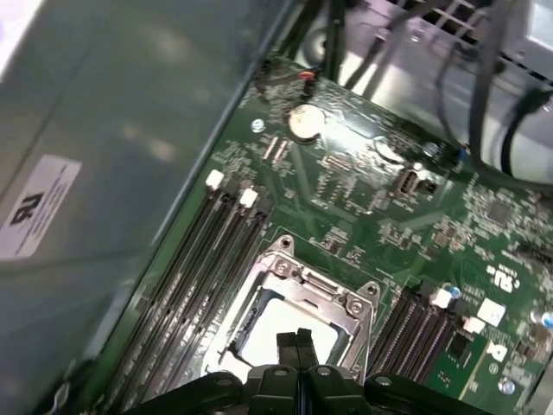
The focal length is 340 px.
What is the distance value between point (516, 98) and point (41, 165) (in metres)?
0.250

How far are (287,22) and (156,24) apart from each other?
0.139 meters

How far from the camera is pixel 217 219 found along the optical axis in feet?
0.634

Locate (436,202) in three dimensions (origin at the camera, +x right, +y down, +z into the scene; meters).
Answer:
(0.093, -0.005, 0.197)

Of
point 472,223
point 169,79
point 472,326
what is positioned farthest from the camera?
point 472,223

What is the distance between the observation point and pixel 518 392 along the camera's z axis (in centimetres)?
19.2

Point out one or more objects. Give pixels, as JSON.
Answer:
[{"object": "cpu", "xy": [277, 333]}]

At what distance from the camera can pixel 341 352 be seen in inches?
7.42

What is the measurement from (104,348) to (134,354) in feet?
0.057

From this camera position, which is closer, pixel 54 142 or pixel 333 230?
pixel 54 142

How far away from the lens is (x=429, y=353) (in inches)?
7.42

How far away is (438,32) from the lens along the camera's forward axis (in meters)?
0.209

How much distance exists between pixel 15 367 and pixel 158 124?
101 mm

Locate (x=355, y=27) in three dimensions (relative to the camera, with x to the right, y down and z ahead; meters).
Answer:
(0.052, -0.119, 0.220)

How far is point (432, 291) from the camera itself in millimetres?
178

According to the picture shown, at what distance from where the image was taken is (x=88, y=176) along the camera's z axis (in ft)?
0.336

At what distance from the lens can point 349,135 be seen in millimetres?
199

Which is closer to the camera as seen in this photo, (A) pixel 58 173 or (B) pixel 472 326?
(A) pixel 58 173
